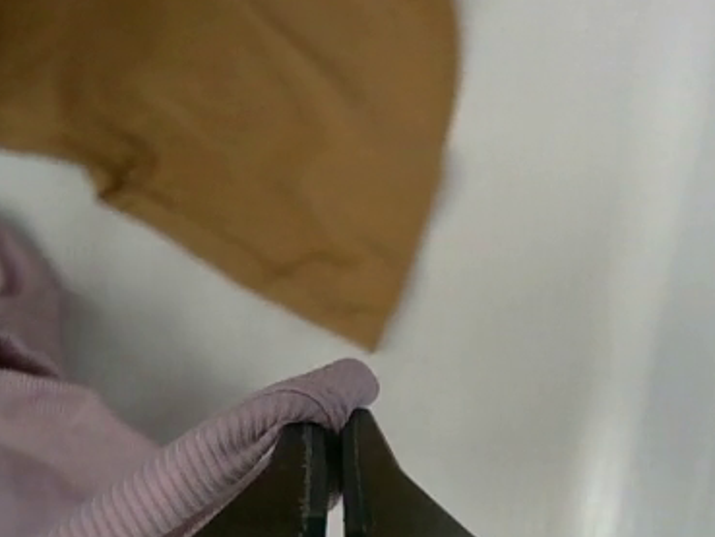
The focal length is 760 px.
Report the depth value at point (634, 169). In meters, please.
0.298 meters.
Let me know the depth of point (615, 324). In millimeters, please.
289 millimeters.
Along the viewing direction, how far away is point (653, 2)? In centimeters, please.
30.9 centimeters.
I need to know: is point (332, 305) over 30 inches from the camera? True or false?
False.
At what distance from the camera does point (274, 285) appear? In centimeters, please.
31.3 centimeters.
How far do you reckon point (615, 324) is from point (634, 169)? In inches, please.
2.4 inches.
